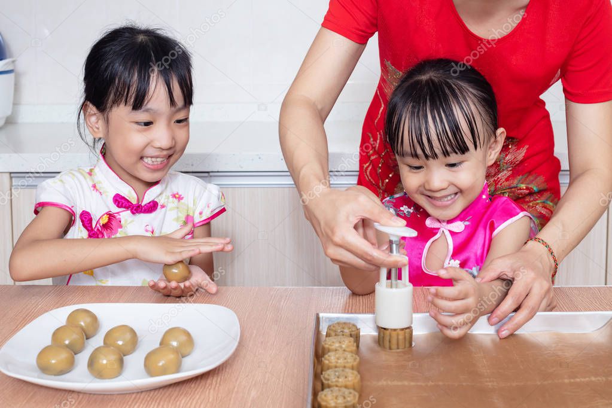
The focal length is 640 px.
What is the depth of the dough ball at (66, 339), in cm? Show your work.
Endpoints: (53, 331), (85, 345)
Physical size ≈ 4.6 cm
Size in the image = √((85 - 53)² + (345 - 331)²) = 35 px
Distance = focal length · physical size / size in the image = 640 · 4.6 / 35 = 84.1 cm
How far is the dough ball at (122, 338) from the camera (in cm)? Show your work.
Endpoints: (106, 332), (135, 349)
Physical size ≈ 4.6 cm
Size in the image = √((135 - 106)² + (349 - 332)²) = 34 px
Distance = focal length · physical size / size in the image = 640 · 4.6 / 34 = 86.6 cm
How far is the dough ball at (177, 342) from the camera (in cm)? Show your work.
Endpoints: (164, 332), (193, 348)
Physical size ≈ 4.4 cm
Size in the image = √((193 - 164)² + (348 - 332)²) = 33 px
Distance = focal length · physical size / size in the image = 640 · 4.4 / 33 = 85.3 cm
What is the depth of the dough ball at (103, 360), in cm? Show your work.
Endpoints: (87, 362), (124, 362)
Physical size ≈ 4.5 cm
Size in the image = 124 - 87 = 37 px
Distance = focal length · physical size / size in the image = 640 · 4.5 / 37 = 77.8 cm
